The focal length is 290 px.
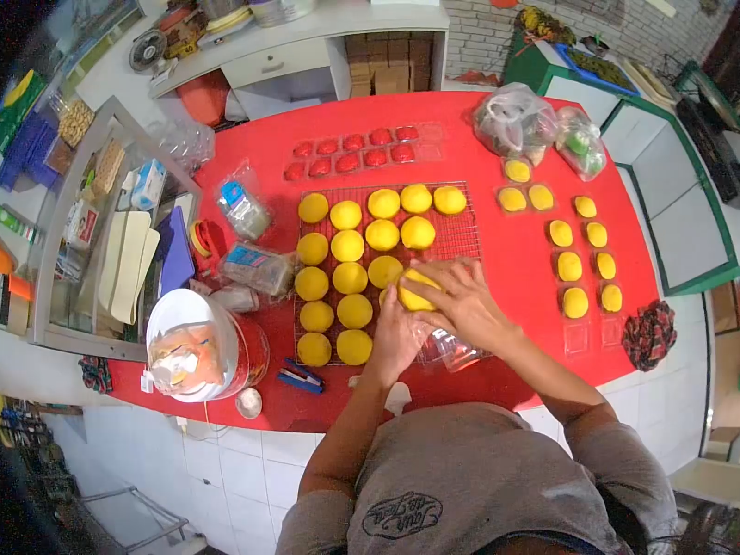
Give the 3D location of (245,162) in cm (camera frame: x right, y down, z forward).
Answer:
(-36.9, -32.5, 72.2)

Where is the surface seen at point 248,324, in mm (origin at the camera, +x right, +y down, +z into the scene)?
(-270, 102, 582)

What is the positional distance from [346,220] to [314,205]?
3.49 inches

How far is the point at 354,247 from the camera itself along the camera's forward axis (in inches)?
23.14

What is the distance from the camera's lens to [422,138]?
2.223 ft

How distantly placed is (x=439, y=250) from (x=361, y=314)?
0.211 meters

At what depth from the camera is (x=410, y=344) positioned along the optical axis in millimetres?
406

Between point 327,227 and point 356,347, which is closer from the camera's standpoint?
point 356,347

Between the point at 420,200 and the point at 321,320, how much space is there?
0.325 m

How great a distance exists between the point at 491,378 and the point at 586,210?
0.486 m

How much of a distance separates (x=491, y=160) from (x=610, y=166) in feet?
1.470

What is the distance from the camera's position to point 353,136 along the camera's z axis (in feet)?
2.303

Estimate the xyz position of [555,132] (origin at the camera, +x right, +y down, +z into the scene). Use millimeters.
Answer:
(496, -402, 585)

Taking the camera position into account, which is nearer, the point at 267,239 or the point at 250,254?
the point at 250,254

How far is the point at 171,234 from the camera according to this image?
675 millimetres

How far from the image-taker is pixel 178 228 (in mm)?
674

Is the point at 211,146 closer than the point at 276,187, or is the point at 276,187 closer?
the point at 276,187

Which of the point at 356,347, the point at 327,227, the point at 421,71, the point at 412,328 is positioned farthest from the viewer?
the point at 421,71

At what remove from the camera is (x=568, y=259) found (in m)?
0.509

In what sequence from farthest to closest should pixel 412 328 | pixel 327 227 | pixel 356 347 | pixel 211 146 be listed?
pixel 211 146 > pixel 327 227 > pixel 356 347 > pixel 412 328

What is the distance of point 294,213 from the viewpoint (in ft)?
2.144

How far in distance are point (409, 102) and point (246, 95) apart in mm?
1073

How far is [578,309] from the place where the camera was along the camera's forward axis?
491 millimetres
